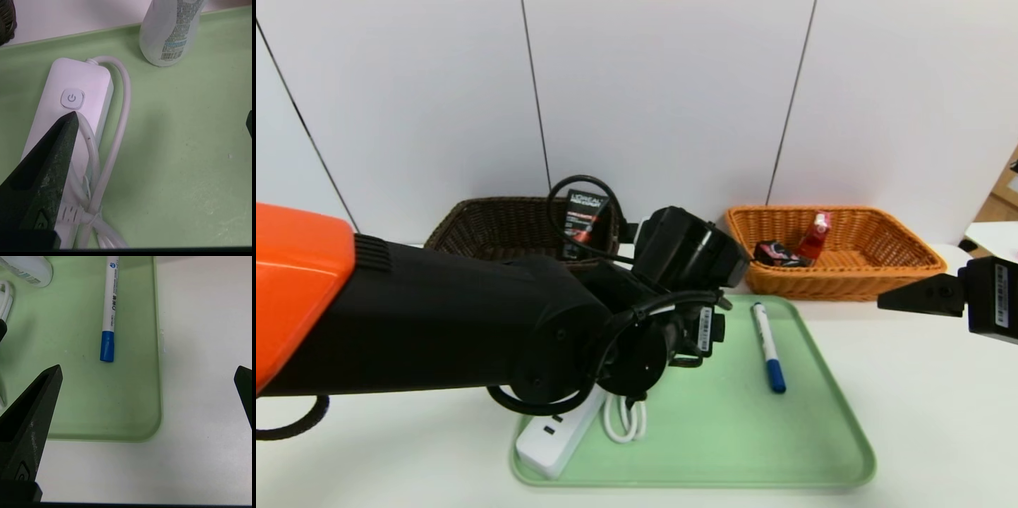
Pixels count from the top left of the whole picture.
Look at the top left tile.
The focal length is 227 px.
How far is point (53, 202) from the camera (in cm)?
8.6
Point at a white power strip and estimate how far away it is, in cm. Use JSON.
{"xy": [76, 80], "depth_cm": 17.8}
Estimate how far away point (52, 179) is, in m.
0.086
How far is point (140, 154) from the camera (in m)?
0.202
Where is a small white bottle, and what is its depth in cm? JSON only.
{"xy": [171, 32], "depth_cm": 16.3}
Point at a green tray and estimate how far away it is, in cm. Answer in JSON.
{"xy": [188, 182], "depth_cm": 20.1}
